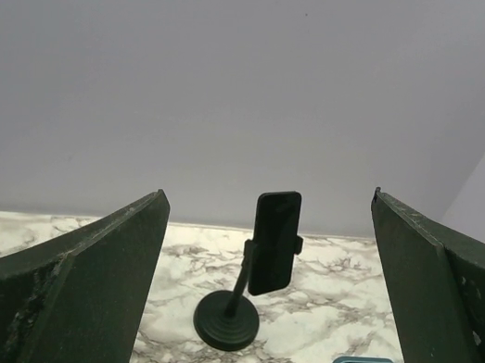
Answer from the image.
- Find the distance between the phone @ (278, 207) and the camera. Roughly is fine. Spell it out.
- four hundred ninety-two millimetres
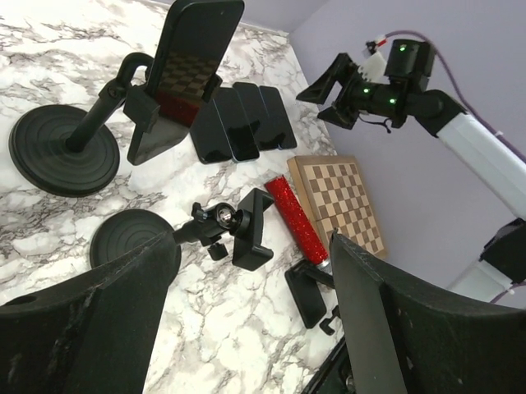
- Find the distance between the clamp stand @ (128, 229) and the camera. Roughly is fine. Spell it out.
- three hundred eighty-six millimetres
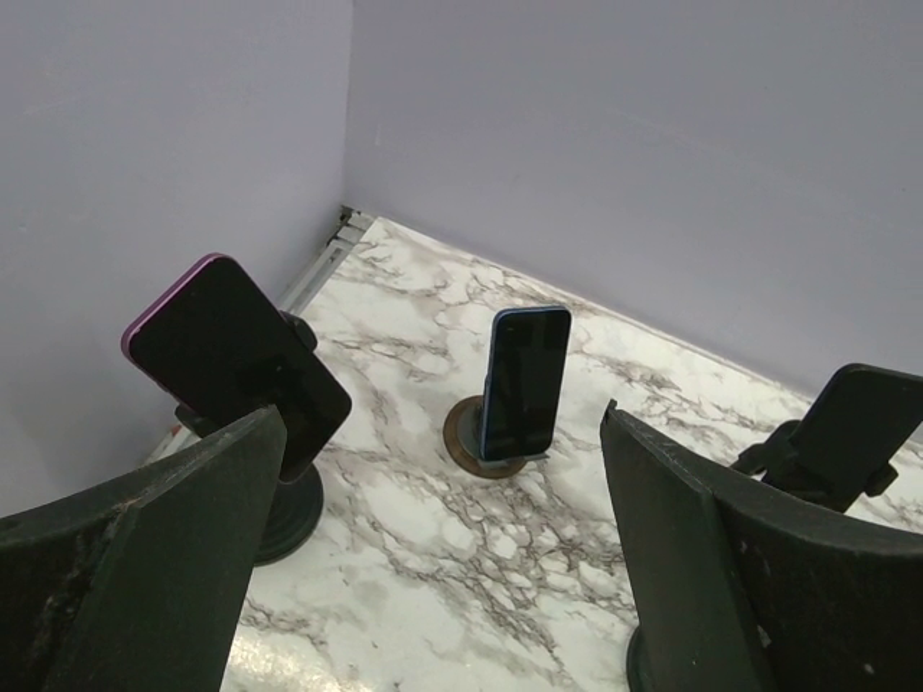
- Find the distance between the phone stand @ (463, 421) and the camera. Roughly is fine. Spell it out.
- five hundred sixty-nine millimetres
